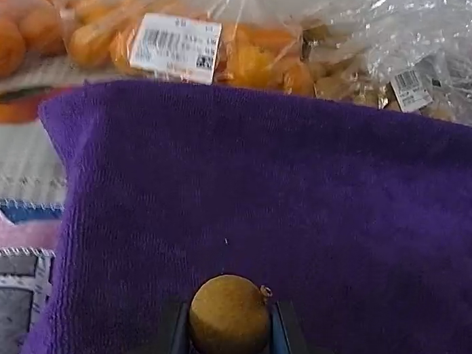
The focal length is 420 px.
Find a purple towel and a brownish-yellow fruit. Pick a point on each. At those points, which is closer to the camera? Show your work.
Purple towel: pixel (432, 251), depth ≈ 19.1 cm
Brownish-yellow fruit: pixel (228, 310), depth ≈ 10.8 cm
Compare the depths: 10.8 < 19.1
Answer: brownish-yellow fruit
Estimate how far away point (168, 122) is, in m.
0.18
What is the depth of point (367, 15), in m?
0.26
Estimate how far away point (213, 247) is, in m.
0.16
